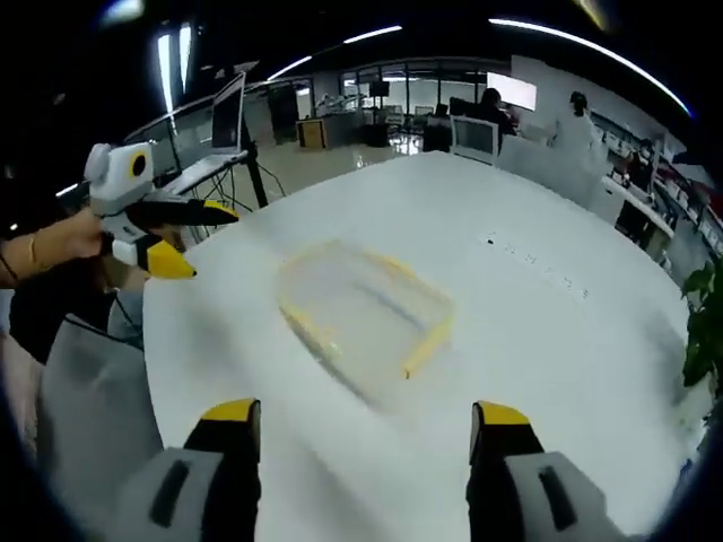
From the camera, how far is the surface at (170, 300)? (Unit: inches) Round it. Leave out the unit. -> 13
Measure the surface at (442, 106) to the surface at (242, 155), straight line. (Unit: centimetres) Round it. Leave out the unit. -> 483
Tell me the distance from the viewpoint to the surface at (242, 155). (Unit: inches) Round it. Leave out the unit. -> 20
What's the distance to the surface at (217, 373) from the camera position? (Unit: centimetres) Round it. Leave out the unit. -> 24
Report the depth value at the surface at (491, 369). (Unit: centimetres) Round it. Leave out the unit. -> 23
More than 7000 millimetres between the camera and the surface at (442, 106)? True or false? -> false
